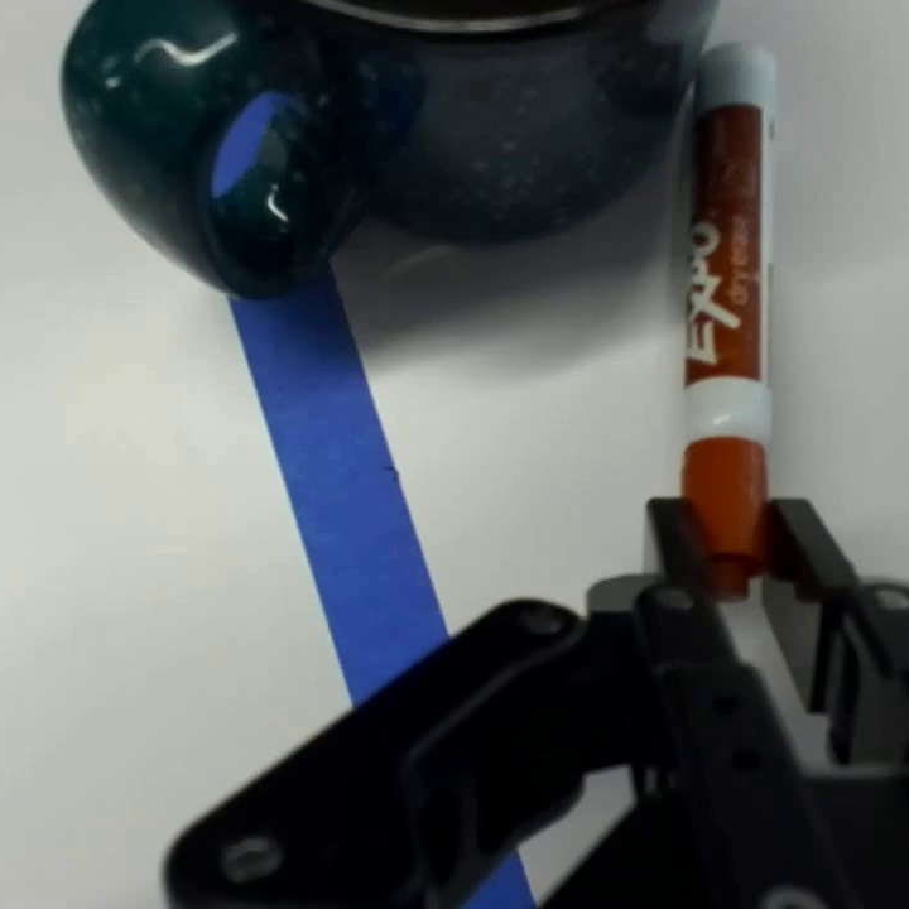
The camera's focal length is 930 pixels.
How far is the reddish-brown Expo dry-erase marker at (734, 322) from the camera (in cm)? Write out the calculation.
Real span ≈ 1.6 cm
Opposite edges: (686, 321), (767, 323)
Apparent span = √((767 − 686)² + (323 − 321)²) = 81 px
Distance = focal length × real span ÷ apparent span = 930 × 1.6 ÷ 81 = 18.4 cm
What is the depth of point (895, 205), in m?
0.216
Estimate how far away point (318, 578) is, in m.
0.199
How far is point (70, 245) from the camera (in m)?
0.205
